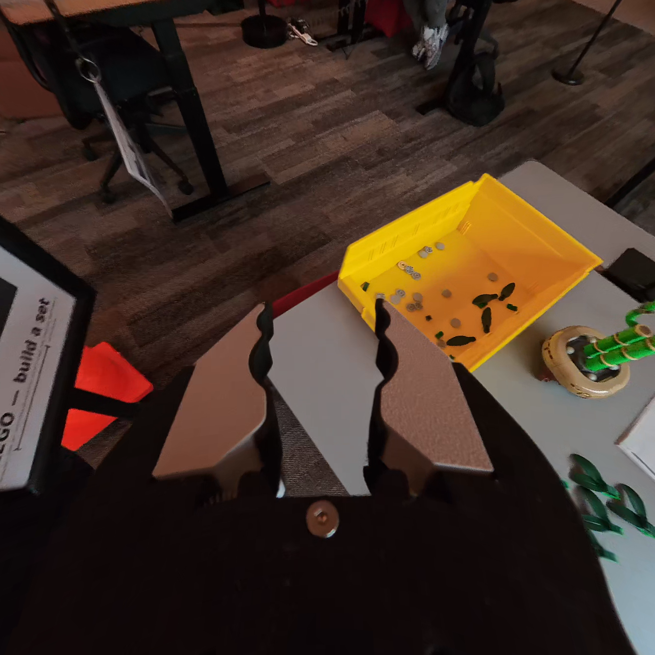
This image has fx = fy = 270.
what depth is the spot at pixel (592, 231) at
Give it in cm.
54.3cm

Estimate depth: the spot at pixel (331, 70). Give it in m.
2.145m

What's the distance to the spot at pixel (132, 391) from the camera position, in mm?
1005mm

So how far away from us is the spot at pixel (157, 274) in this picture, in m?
1.279m

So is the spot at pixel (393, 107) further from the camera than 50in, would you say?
Yep

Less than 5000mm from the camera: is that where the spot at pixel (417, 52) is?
Yep

